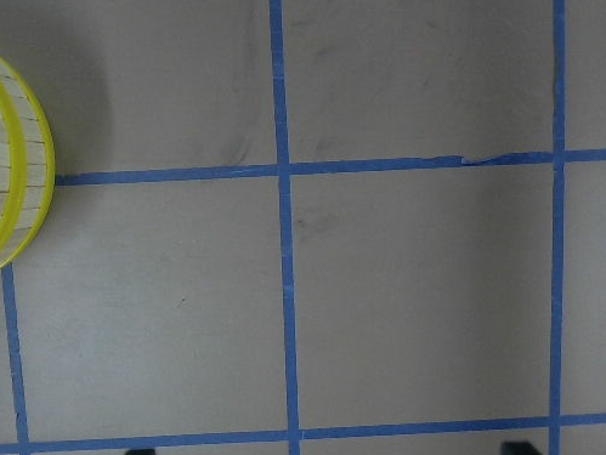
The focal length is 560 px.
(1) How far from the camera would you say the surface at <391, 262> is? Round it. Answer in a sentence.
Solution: The camera is 0.49m from the surface at <391, 262>.
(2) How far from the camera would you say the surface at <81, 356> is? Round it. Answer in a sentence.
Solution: The camera is 0.49m from the surface at <81, 356>.
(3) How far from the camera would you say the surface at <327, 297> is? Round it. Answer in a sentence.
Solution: The camera is 0.49m from the surface at <327, 297>.
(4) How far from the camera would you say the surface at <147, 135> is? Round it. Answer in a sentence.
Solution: The camera is 0.47m from the surface at <147, 135>.
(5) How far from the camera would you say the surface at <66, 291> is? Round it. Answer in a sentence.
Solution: The camera is 0.48m from the surface at <66, 291>.
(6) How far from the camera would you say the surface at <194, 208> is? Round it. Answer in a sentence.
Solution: The camera is 0.48m from the surface at <194, 208>.
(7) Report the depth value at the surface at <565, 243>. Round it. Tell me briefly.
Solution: Estimated at 0.49m.
